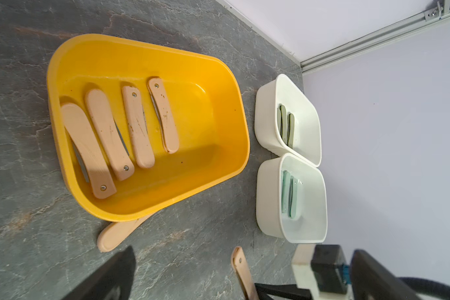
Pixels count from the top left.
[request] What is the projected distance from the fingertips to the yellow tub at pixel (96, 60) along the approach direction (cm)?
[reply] 17.8 cm
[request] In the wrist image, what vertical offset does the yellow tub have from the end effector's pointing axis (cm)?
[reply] Up 5.2 cm
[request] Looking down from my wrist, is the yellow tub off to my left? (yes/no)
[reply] Yes
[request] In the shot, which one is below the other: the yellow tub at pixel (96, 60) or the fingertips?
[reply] The fingertips
